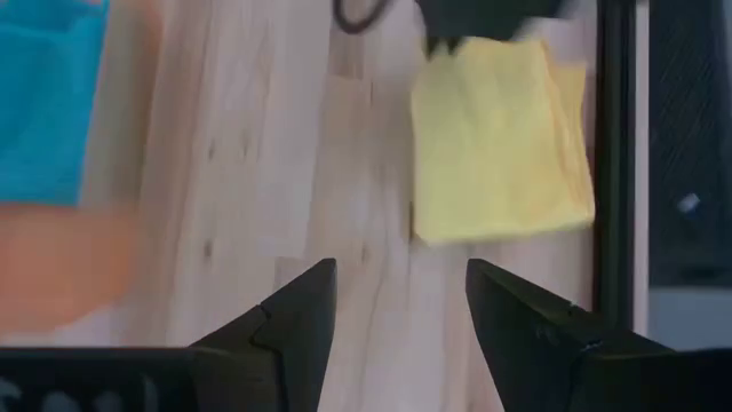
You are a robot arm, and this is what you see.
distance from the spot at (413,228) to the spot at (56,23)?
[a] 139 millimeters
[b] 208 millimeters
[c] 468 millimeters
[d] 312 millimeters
d
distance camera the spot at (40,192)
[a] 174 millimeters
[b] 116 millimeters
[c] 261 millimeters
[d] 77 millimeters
c
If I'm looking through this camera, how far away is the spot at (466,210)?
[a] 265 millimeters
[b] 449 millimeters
a
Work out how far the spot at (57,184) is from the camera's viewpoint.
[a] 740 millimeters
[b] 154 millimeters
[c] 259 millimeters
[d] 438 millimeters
c
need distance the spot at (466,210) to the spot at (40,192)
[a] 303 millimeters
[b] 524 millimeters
a
